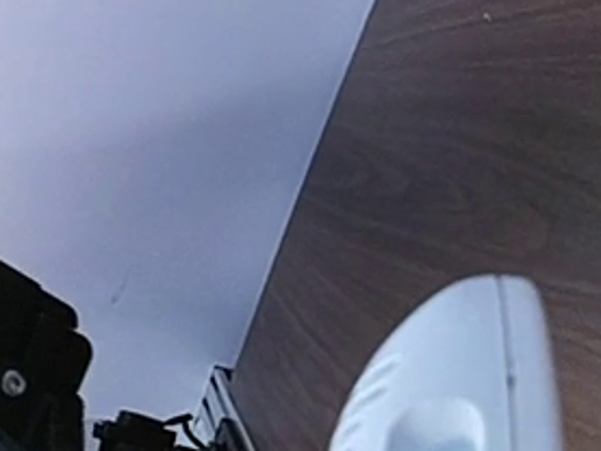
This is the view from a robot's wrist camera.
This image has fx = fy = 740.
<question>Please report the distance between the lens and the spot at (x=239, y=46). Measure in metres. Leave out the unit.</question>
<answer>0.795</answer>
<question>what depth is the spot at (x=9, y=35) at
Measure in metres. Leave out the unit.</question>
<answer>0.733</answer>
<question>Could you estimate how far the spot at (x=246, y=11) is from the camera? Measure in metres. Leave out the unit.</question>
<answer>0.790</answer>
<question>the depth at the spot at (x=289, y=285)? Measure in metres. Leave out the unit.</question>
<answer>0.722</answer>
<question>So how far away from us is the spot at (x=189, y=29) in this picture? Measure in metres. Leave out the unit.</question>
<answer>0.780</answer>
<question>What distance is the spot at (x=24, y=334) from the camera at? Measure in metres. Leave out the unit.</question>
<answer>0.191</answer>
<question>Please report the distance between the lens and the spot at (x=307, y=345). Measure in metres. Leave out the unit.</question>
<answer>0.626</answer>
